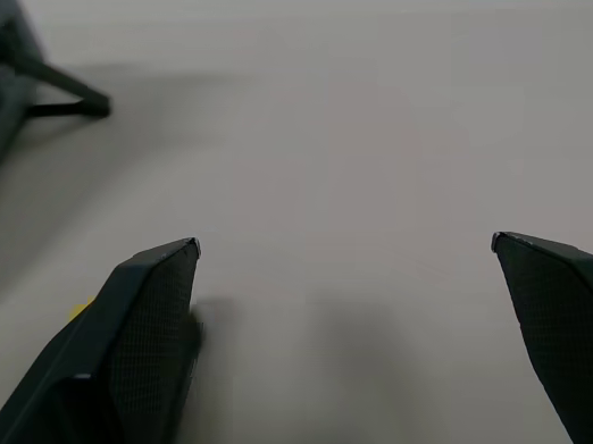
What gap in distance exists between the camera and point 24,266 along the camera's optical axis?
0.190 m

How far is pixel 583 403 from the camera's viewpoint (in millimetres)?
72

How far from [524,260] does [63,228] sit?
0.192 m

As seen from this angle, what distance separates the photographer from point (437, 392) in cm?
14.0

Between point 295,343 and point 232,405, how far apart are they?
3.0 centimetres

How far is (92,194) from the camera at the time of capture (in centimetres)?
22.2

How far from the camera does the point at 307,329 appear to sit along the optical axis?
16.1 cm

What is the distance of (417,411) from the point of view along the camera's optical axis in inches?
5.41

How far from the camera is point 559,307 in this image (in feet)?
0.255

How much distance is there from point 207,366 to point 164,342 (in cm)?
7.7

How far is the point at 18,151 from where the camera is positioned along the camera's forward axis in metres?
0.248

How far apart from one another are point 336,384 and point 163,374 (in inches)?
3.16

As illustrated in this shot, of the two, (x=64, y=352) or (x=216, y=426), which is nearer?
(x=64, y=352)

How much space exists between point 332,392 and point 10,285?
0.138 meters

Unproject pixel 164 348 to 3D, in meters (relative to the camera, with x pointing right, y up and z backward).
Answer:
(-0.024, -0.023, -0.082)

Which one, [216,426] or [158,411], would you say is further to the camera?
[216,426]

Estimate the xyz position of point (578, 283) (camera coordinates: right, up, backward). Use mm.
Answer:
(46, -10, -72)

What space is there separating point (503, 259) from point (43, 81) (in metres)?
0.231

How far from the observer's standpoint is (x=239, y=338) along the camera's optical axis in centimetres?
16.0

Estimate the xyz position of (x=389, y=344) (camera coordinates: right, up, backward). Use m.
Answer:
(0.032, -0.042, -0.154)
